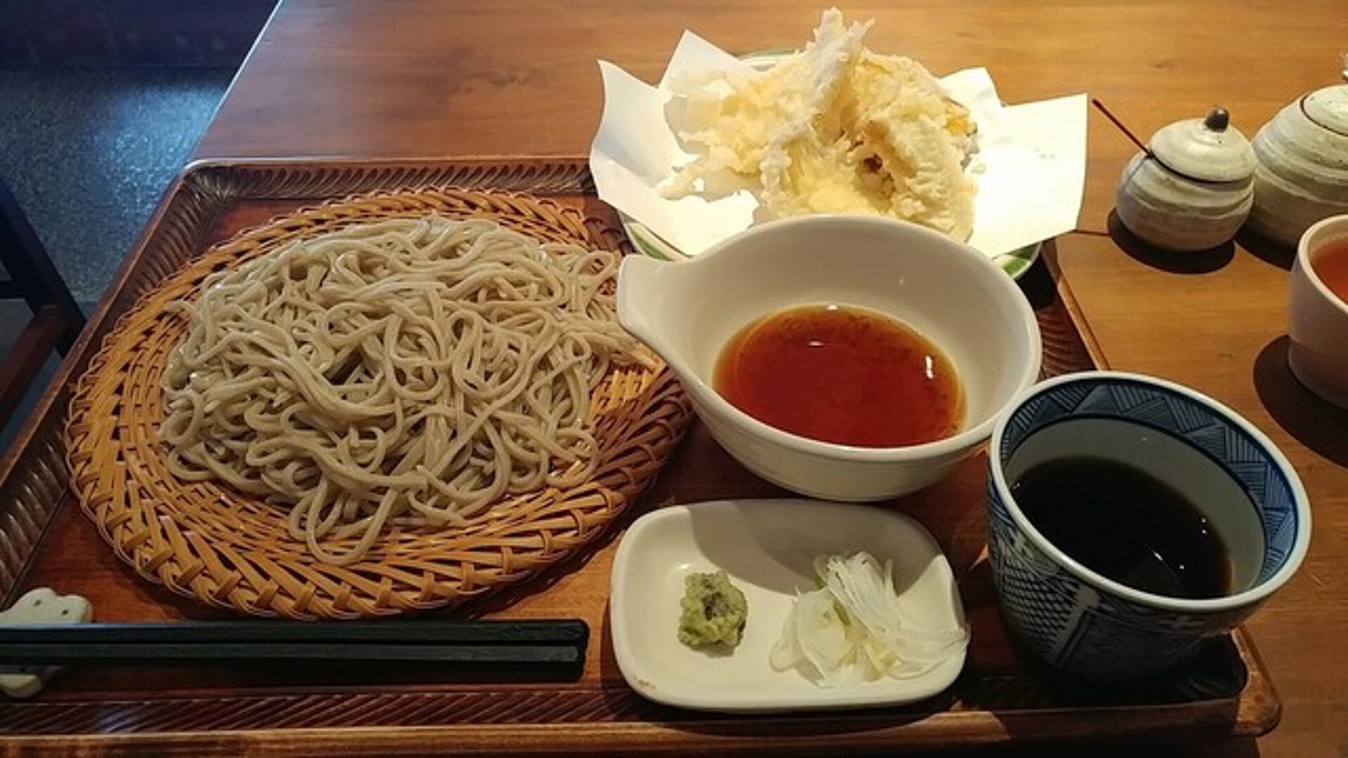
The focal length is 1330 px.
### open gripper how much for the blue patterned teacup at x=1182, y=464?
90 millimeters

### Give me a length estimate for the white ceramic bowl at x=845, y=278.
153 millimeters

### If I'm looking through this camera, how far away is the zaru basket at x=255, y=531?
448 millimeters

### how long is the cold soba noodles
173 millimeters

### How far apart, point to point, are the zaru basket at x=255, y=531 and the white ceramic bowl at x=845, y=278?
232 millimeters

### What's the physical length of the white napkin?
219 millimeters

